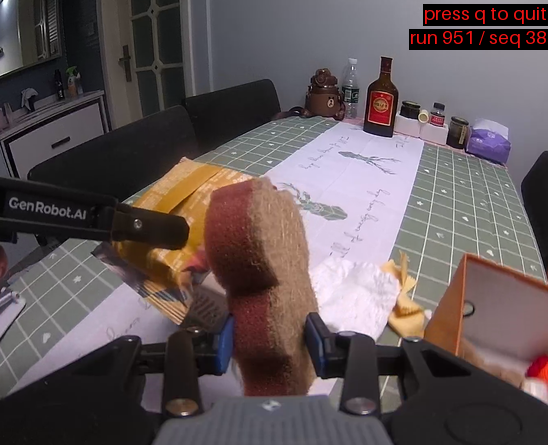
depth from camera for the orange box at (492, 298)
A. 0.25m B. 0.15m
A
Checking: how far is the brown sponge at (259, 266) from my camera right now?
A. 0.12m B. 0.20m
A
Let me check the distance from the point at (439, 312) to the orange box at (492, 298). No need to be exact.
0.06m
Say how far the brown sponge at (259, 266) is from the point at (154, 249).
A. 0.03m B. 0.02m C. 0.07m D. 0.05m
C
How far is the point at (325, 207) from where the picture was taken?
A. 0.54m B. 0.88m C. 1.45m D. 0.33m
A
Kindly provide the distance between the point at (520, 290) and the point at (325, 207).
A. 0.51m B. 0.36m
B
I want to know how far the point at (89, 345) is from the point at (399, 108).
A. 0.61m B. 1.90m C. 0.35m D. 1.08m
D
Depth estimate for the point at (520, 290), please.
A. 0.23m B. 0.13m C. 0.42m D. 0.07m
A
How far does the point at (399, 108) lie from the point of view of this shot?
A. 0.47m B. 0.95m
B
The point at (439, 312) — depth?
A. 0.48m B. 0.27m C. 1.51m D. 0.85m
B
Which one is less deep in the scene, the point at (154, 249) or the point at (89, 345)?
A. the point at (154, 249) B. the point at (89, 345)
A
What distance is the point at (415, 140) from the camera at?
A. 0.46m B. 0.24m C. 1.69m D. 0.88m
D
